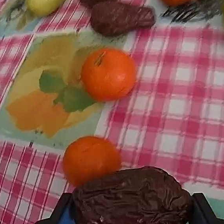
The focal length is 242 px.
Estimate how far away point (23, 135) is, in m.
0.192
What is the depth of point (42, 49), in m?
0.224
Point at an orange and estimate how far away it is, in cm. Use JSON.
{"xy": [90, 159], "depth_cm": 13.5}
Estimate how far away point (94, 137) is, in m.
0.143
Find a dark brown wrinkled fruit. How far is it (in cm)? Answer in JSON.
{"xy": [131, 201], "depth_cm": 10.0}
